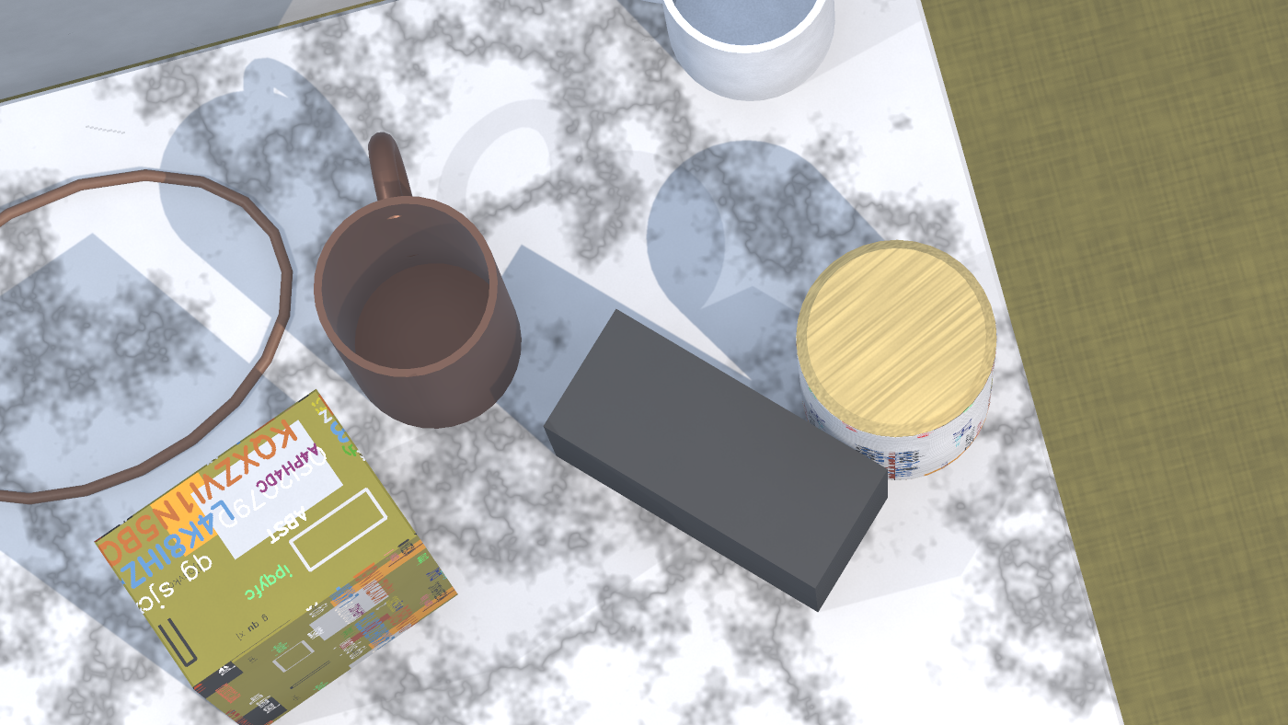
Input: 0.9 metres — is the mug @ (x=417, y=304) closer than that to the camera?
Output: No
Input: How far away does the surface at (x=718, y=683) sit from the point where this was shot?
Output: About 1.8 metres
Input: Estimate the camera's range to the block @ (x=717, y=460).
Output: About 1.8 metres
